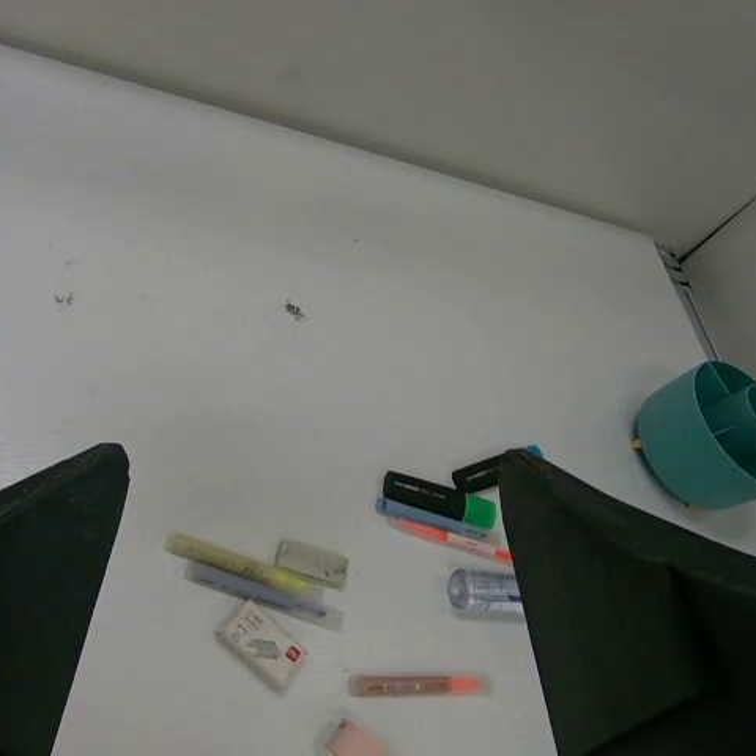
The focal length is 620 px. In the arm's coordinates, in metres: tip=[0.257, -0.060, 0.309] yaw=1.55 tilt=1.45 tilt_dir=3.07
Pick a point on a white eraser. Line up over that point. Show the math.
White eraser: pixel (262, 643)
Where the gripper would land: (124, 645)
Offset right in the picture ≈ 0.086 m
Offset up in the picture ≈ 0.005 m
Picture right, in the arm's axes = (cos(yaw), sin(yaw)) = (cos(1.55), sin(1.55)) = (0.021, 1.000)
Picture up, in the arm's axes = (-sin(yaw), cos(yaw)) = (-1.000, 0.021)
Move = offset right × picture right + offset up × picture up = 0.086 × (0.021, 1.000) + 0.005 × (-1.000, 0.021) = (-0.003, 0.086) m
Goal = tip + move = (0.257, -0.060) + (-0.003, 0.086) = (0.254, 0.026) m
Distance to move = √((-0.003)² + 0.086²) = 0.086 m
Lined up to begin with (within 0.02 m)? 0.086 ≥ 0.02, so no
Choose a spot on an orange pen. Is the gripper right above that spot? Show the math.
Orange pen: pixel (416, 685)
Where the gripper would land: (124, 645)
Offset right in the picture ≈ 0.207 m
Offset up in the picture ≈ -0.014 m
Picture right, in the arm's axes = (cos(yaw), sin(yaw)) = (cos(1.55), sin(1.55)) = (0.021, 1.000)
Picture up, in the arm's axes = (-sin(yaw), cos(yaw)) = (-1.000, 0.021)
Move = offset right × picture right + offset up × picture up = 0.207 × (0.021, 1.000) + (-0.014) × (-1.000, 0.021) = (0.018, 0.207) m
Goal = tip + move = (0.257, -0.060) + (0.018, 0.207) = (0.275, 0.147) m
Distance to move = √(0.018² + 0.207²) = 0.208 m
Lined up (within 0.02 m)? 0.208 ≥ 0.02, so no
